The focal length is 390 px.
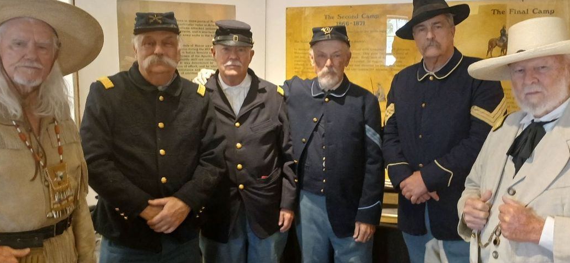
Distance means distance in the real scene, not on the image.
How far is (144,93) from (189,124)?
0.28 m

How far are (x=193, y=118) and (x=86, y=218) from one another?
690 millimetres

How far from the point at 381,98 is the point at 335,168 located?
1.47 m

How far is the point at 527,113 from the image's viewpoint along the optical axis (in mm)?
1650

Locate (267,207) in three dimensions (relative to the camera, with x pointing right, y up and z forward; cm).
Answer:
(-10, -44, 228)

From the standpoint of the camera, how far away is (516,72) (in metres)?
1.61

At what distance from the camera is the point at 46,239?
4.92 feet

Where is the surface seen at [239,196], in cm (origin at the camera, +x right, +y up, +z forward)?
(-26, -38, 230)

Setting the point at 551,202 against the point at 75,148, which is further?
the point at 75,148

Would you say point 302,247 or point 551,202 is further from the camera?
point 302,247

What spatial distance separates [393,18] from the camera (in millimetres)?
3348

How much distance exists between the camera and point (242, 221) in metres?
2.33

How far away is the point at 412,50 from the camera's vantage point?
3355 mm

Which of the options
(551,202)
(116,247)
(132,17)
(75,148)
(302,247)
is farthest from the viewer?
(132,17)

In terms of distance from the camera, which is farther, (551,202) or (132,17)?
(132,17)

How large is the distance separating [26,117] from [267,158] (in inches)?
47.4

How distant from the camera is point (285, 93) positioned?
2504 mm

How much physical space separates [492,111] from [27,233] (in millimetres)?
2136

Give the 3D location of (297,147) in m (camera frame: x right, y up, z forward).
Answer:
(0.07, -0.10, 2.36)

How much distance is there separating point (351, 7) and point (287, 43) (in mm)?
680

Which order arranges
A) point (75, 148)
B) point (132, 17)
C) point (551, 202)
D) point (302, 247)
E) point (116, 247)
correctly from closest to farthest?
point (551, 202) → point (75, 148) → point (116, 247) → point (302, 247) → point (132, 17)

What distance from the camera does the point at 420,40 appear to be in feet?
7.20

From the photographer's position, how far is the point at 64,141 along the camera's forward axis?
1616mm
